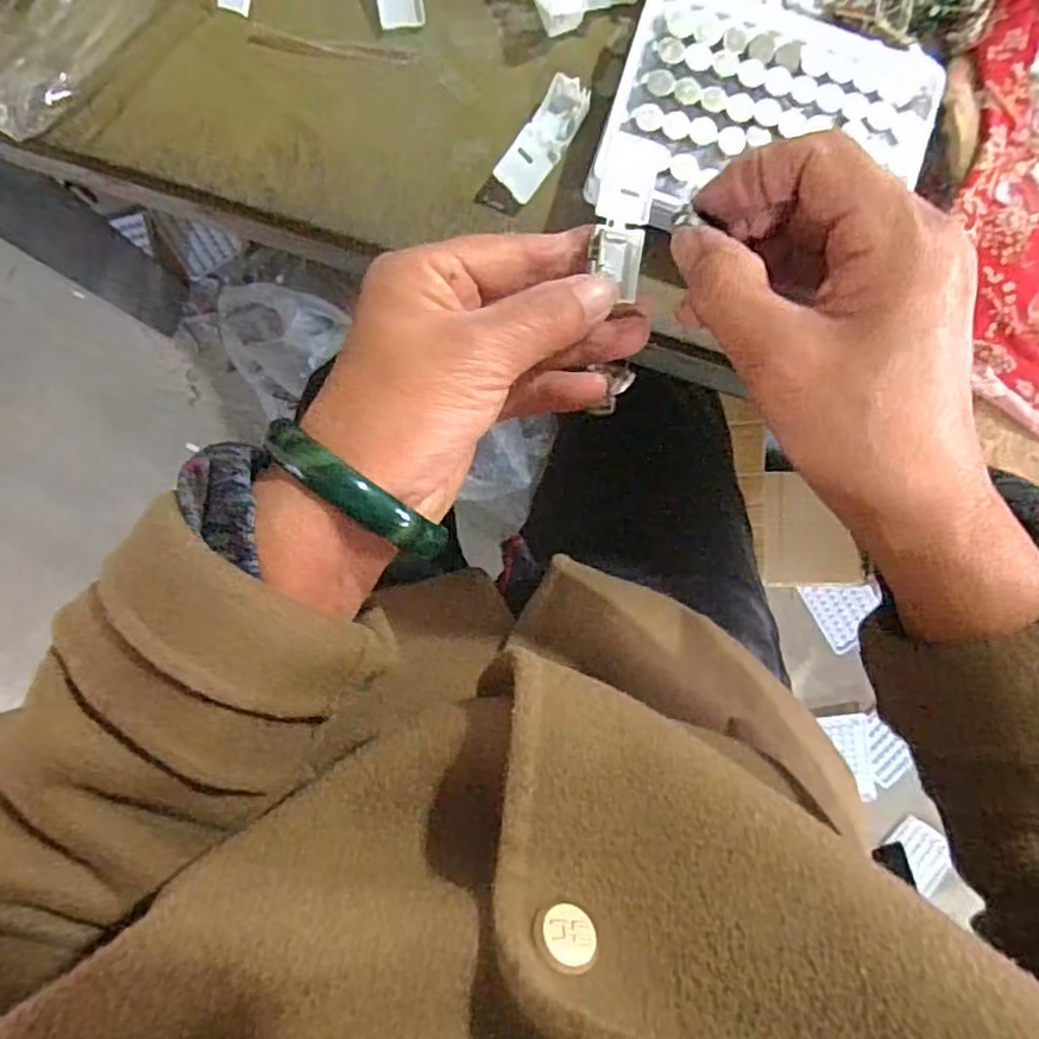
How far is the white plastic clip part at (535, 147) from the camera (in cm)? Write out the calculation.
Endpoints: (580, 79), (506, 190)
Real size ≈ 5.8 cm
Apparent size = √((580 − 506)² + (190 − 79)²) = 133 px
Focal length ≈ 710 px
Depth = focal length × real size / apparent size = 710 × 5.8 / 133 = 31.0 cm
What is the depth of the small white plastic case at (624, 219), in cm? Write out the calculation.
Endpoints: (646, 140), (617, 303)
Real size ≈ 5.8 cm
Apparent size = √((646 − 617)² + (303 − 140)²) = 166 px
Depth = focal length × real size / apparent size = 710 × 5.8 / 166 = 24.8 cm
